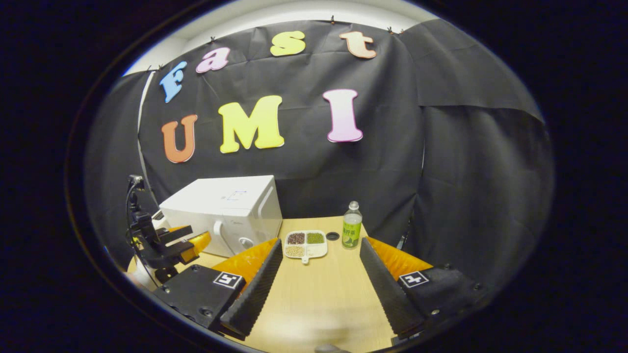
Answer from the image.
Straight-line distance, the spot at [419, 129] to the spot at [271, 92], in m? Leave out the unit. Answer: 0.80
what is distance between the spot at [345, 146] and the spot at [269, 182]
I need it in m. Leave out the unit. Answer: 0.41
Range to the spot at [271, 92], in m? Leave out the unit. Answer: 0.66
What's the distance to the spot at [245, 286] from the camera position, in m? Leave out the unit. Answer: 0.07
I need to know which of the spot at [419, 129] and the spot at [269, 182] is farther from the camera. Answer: spot at [419, 129]
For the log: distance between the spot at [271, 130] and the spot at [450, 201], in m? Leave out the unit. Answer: 0.97
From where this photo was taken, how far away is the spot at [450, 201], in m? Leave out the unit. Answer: 0.53
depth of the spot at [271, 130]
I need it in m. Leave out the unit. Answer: 0.73
